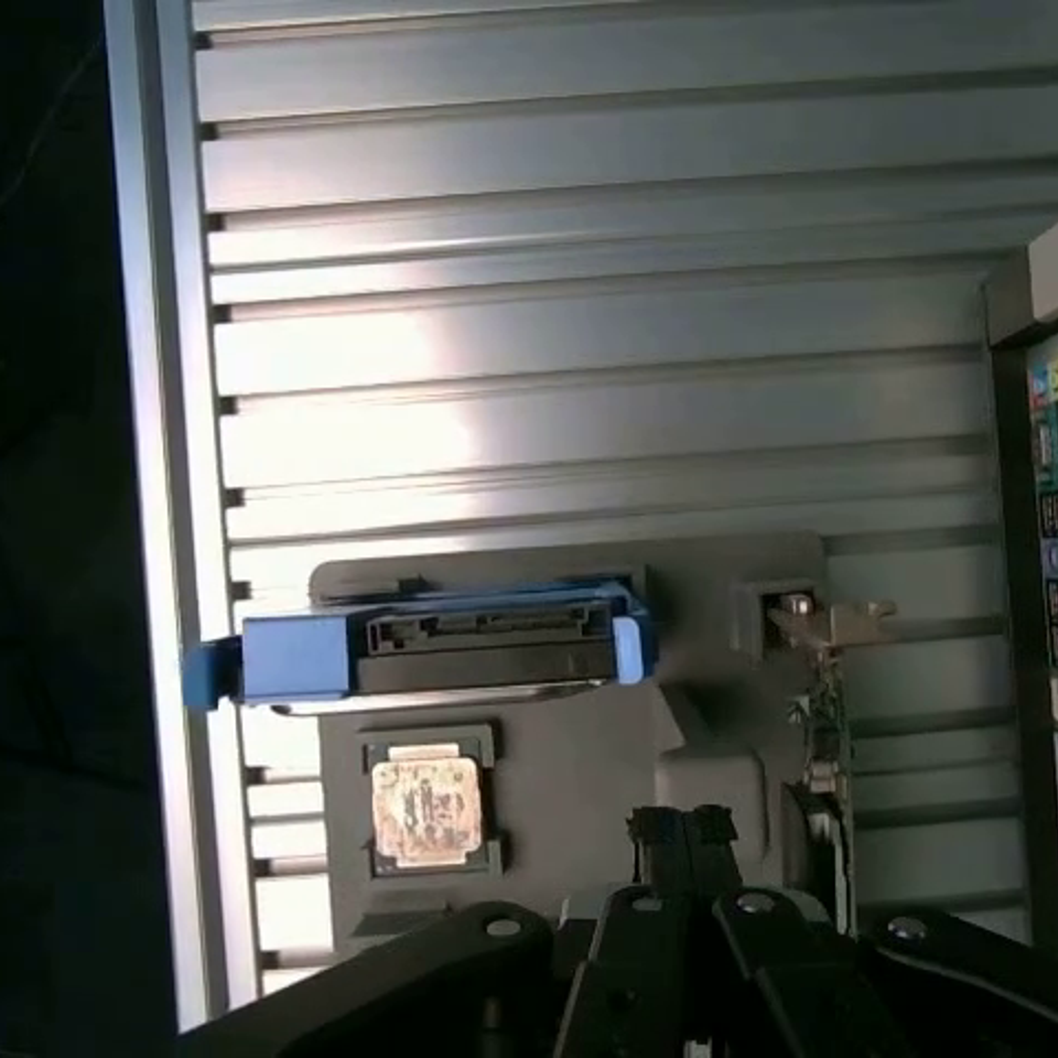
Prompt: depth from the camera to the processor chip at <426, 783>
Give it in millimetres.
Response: 350 millimetres

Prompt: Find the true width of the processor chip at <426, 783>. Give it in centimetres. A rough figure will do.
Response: 4 centimetres

